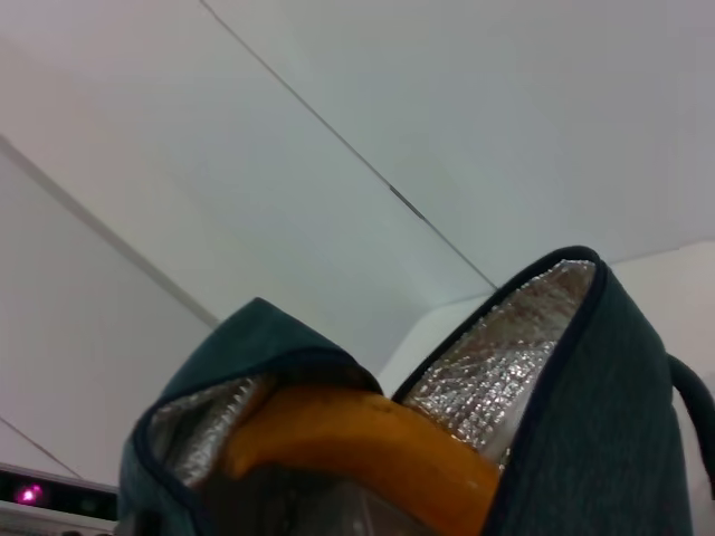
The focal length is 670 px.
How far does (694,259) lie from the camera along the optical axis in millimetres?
448

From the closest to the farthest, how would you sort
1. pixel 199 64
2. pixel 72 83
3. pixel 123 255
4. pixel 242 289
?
pixel 199 64 → pixel 72 83 → pixel 242 289 → pixel 123 255

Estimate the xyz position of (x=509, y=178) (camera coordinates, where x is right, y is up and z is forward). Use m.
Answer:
(0.109, 0.069, 0.509)

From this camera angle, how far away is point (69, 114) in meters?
0.94

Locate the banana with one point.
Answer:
[369,442]

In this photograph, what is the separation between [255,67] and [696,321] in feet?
1.32

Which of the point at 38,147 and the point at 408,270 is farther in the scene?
the point at 38,147

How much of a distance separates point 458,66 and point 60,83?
0.62 meters

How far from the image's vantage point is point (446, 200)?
576 mm

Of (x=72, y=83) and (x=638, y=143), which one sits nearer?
(x=638, y=143)

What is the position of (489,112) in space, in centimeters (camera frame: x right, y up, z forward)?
(8.6, 11.0, 47.0)

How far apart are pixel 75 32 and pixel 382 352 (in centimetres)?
53.9

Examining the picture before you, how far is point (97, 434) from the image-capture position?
4.254ft

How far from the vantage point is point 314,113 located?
0.59m

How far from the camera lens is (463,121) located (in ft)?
1.61

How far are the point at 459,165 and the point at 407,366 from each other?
0.812ft

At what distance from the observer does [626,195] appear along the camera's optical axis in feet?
1.50

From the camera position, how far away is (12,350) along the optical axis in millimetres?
1266
